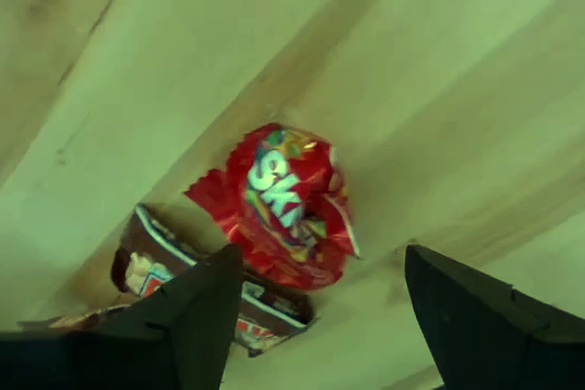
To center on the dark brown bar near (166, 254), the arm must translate left.
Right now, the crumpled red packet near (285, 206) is 0.8 inches from the gripper tips.
